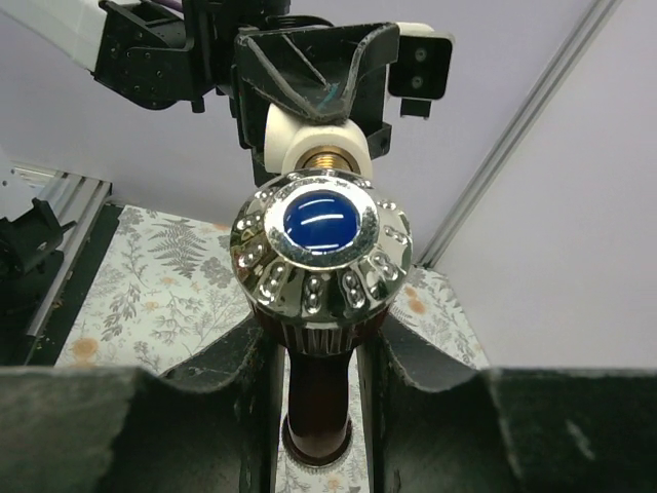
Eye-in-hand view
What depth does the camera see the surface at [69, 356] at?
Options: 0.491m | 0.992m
0.491m
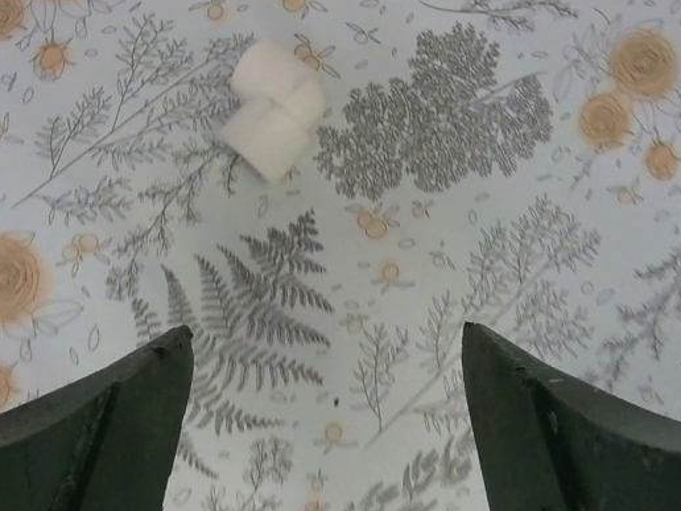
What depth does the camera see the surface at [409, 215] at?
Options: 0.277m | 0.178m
0.277m
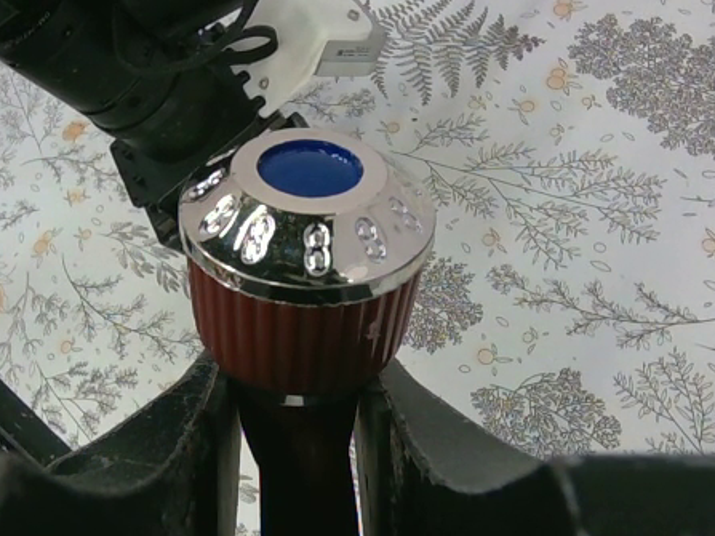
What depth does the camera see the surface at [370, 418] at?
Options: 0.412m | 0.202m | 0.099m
0.099m
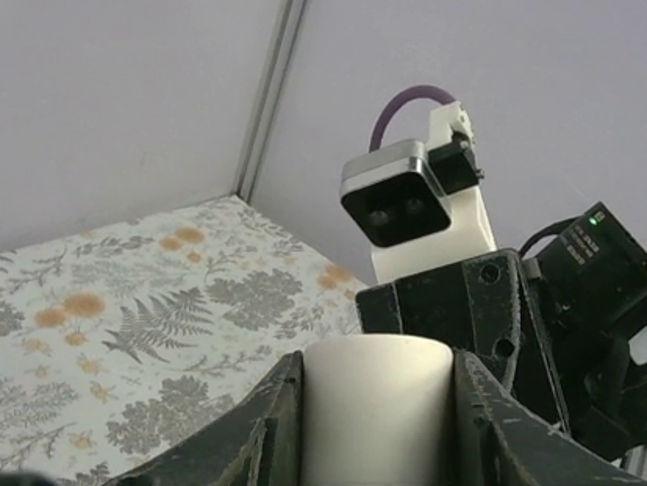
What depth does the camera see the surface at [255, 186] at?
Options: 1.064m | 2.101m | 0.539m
1.064m
